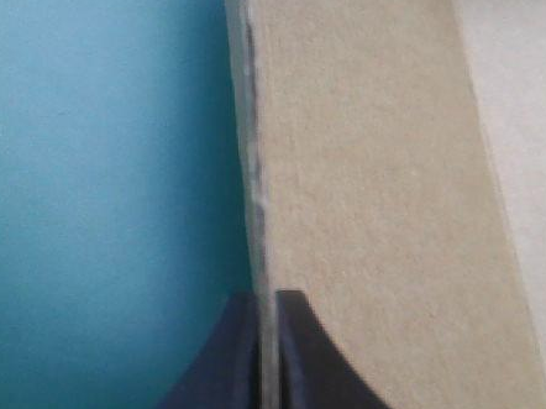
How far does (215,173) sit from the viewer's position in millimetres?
297

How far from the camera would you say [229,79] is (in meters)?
0.310

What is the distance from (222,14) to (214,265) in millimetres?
134

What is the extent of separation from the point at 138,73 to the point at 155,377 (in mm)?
147

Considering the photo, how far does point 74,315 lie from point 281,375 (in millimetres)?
197

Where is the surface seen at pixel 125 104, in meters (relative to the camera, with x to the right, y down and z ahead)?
(-0.073, -0.050, 0.299)

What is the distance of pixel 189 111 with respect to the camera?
0.303 meters

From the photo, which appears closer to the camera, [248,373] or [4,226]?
[248,373]

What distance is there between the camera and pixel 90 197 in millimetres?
283

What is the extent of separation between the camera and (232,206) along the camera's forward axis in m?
0.294

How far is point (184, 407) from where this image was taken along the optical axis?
0.079 m

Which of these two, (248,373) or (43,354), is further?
(43,354)

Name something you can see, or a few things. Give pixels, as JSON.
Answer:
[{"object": "side wall", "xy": [365, 218]}]

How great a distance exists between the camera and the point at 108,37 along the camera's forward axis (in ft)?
1.008

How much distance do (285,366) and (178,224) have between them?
0.661 feet

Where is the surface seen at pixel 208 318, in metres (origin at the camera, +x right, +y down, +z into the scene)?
(-0.029, 0.051, 0.279)

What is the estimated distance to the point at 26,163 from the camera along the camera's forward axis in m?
0.282
